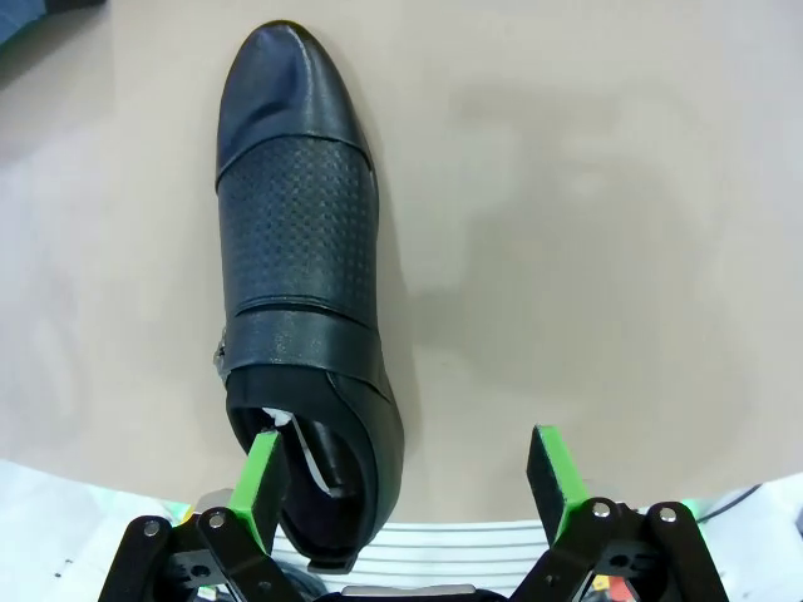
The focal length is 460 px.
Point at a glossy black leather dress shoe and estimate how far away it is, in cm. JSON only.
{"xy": [296, 182], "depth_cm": 18.7}
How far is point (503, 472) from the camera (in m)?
0.285
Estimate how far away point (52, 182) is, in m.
0.261
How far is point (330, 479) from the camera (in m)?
0.209
